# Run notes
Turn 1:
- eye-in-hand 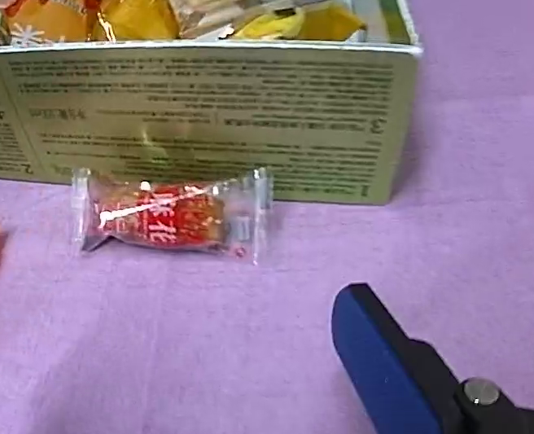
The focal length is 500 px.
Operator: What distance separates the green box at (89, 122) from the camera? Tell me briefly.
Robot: Depth: 17 centimeters.
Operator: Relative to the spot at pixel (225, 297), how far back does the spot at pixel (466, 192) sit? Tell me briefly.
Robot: Looks like 3 centimeters.
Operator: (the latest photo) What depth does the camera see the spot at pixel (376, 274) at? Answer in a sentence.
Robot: The depth is 17 centimeters.
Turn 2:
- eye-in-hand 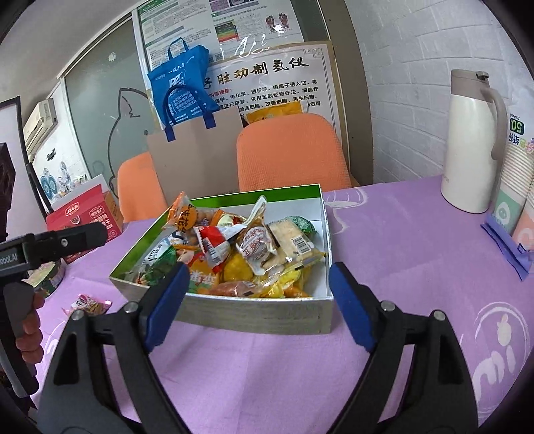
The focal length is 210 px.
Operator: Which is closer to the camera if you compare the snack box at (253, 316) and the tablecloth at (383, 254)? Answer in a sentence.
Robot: The snack box is closer to the camera.
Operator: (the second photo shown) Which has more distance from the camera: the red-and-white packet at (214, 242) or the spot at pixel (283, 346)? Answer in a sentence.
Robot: I'd go with the red-and-white packet at (214, 242).
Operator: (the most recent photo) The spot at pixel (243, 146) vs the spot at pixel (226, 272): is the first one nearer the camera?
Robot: nope
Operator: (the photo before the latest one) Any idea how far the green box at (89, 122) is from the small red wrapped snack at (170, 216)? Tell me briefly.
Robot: Estimated: 4 centimeters.
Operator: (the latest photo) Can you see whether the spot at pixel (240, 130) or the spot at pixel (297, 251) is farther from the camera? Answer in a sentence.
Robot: The spot at pixel (240, 130) sits farther back.
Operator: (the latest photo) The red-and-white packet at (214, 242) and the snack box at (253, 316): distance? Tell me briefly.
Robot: About 10 centimeters apart.
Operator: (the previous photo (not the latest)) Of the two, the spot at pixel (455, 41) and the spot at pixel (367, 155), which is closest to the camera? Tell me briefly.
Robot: The spot at pixel (367, 155).
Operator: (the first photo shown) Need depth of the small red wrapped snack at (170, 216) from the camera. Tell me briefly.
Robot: Roughly 16 centimeters from the viewpoint.
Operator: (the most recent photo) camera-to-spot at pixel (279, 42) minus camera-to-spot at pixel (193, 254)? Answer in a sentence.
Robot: The spot at pixel (279, 42) sits 45 centimeters further back.
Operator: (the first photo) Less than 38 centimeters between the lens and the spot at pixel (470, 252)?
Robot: yep
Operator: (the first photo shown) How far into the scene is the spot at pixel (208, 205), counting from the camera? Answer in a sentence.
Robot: I'd estimate 17 centimeters.
